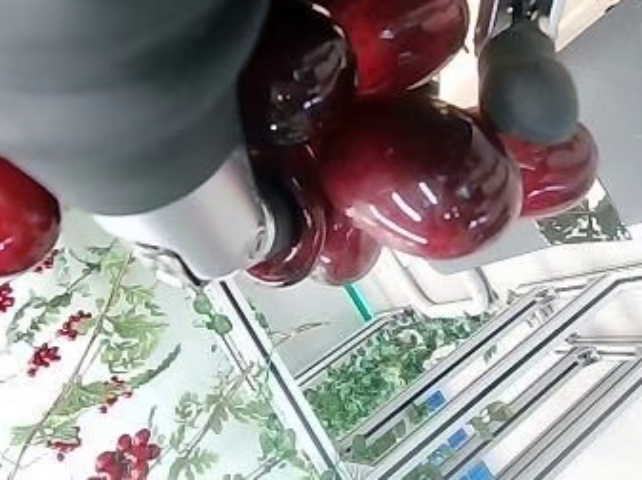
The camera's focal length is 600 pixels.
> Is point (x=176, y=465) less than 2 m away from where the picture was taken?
yes
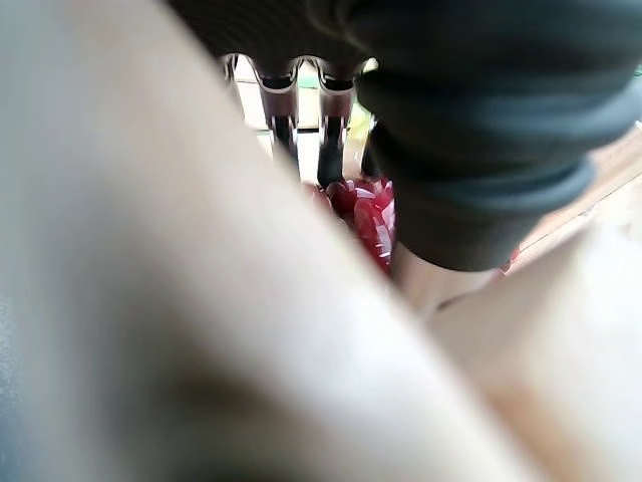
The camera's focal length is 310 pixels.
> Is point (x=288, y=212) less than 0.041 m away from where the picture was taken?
no
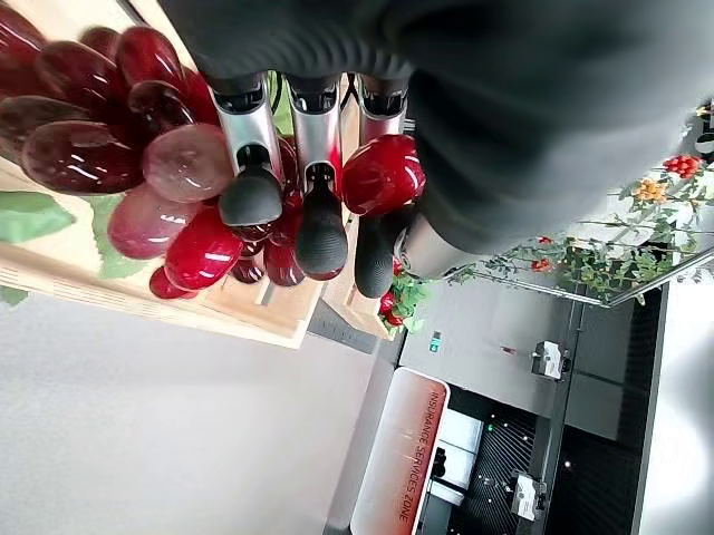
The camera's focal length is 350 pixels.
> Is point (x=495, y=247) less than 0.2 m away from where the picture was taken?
yes
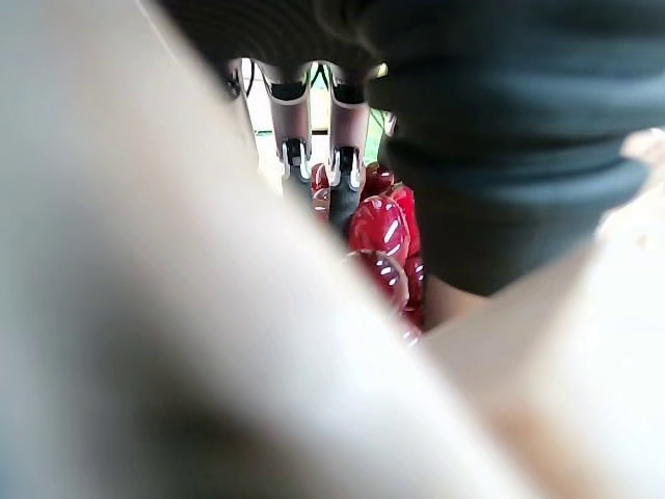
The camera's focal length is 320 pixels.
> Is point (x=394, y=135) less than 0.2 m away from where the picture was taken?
yes
